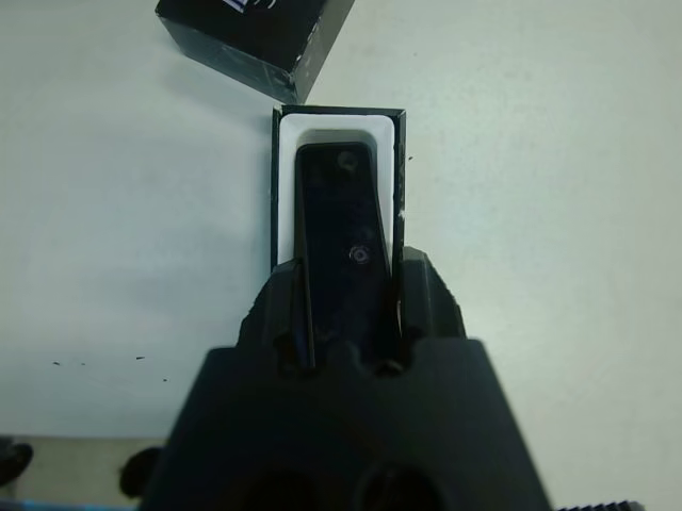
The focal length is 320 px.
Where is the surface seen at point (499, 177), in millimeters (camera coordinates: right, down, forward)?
(69, -45, 148)

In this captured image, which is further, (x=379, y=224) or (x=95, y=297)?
(x=95, y=297)

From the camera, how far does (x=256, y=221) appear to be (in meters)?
0.141

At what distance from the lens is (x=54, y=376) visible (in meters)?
0.139

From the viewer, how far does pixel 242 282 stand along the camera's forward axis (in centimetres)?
14.2

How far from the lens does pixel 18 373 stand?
138mm

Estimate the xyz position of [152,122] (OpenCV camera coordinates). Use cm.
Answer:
(-8.7, -6.6, 13.7)

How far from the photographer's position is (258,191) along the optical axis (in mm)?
141

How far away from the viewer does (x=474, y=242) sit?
14.8 centimetres

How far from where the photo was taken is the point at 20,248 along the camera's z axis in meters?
0.136

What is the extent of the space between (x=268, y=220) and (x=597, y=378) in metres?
0.176

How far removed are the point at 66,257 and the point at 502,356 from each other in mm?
204

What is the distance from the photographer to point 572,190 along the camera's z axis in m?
0.150

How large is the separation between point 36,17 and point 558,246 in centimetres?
26.5

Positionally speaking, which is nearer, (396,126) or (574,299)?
(396,126)

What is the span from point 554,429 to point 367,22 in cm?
21.2

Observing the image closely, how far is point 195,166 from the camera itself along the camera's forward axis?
0.139 metres

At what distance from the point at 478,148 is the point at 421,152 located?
0.089ft

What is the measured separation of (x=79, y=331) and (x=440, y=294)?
0.156 metres

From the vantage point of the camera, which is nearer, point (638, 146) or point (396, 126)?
point (396, 126)

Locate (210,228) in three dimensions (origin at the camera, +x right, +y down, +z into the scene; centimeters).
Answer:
(-6.3, -2.0, 14.0)
